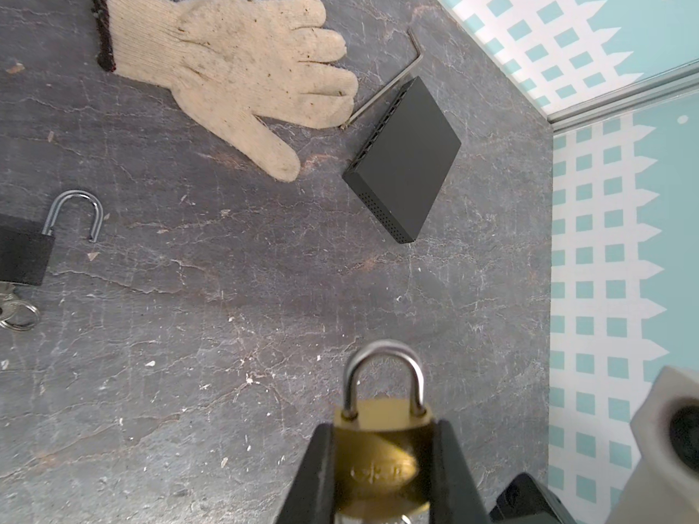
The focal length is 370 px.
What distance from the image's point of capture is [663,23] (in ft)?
1.63

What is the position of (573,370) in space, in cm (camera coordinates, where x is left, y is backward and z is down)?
(-39.5, -62.3, 17.8)

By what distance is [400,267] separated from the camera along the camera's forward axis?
16.18 inches

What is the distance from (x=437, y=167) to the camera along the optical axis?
0.42 metres

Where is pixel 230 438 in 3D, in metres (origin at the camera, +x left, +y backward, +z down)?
(0.088, -0.293, 0.124)

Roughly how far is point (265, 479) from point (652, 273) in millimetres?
629

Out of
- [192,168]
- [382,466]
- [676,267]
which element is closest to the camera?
[382,466]

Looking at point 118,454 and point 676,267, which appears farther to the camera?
point 676,267

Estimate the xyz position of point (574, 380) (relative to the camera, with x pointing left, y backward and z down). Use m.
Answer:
(-0.394, -0.619, 0.191)

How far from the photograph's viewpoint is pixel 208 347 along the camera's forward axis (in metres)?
0.29

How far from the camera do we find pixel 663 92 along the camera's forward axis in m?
0.58

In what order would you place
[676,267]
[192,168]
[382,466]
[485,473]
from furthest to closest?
[676,267], [485,473], [192,168], [382,466]

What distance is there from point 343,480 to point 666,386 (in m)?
0.11

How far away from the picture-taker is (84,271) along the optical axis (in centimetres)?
24.5

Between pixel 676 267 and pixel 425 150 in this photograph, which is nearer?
pixel 425 150

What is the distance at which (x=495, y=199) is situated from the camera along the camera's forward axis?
54.4cm

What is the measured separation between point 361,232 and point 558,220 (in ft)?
1.71

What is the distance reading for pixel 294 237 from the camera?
33.3 cm

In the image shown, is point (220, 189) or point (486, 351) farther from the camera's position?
point (486, 351)

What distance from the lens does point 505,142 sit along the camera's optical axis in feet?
1.88

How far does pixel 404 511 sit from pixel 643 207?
2.357 ft

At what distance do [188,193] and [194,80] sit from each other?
8.2 centimetres

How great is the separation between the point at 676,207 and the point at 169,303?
72.2 centimetres
